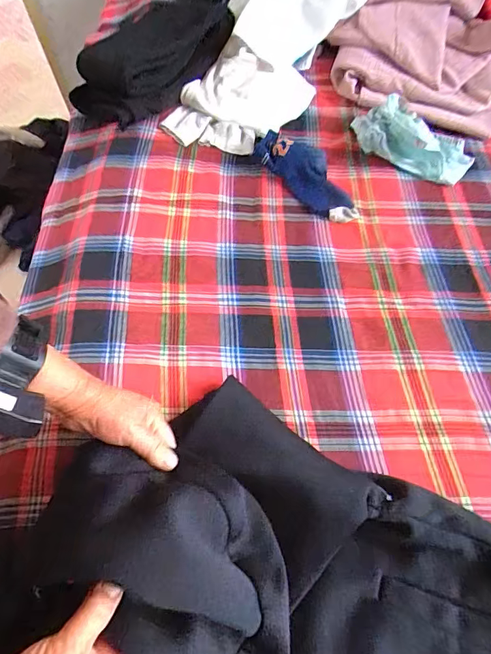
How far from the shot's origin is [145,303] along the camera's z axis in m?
0.526

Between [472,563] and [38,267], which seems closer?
[472,563]

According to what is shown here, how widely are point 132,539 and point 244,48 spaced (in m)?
0.756

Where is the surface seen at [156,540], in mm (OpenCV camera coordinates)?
(-66, 158, 299)

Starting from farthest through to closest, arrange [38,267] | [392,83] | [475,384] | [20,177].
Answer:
[20,177]
[392,83]
[38,267]
[475,384]

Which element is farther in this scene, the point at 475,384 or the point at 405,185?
the point at 405,185

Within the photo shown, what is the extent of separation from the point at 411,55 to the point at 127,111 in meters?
0.513

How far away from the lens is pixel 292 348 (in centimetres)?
50.2

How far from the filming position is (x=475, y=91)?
2.338 feet

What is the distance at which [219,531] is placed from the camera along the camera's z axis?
1.060ft

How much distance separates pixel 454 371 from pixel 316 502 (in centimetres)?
24.9

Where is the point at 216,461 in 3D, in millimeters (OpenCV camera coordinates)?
(-28, 129, 388)

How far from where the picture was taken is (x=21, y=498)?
1.330ft

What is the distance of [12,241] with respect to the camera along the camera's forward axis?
1.206 meters

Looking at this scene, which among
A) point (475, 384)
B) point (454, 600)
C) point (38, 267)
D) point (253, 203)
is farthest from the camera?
point (253, 203)

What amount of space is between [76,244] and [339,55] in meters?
0.589

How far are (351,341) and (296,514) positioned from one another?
228 millimetres

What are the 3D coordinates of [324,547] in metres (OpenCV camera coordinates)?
(0.069, 0.193, 0.353)

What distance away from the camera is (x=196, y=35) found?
2.383 ft

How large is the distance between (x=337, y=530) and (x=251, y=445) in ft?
0.354

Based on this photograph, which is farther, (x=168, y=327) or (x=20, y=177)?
(x=20, y=177)

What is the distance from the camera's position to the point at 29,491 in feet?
1.342

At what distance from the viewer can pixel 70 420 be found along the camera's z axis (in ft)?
1.185
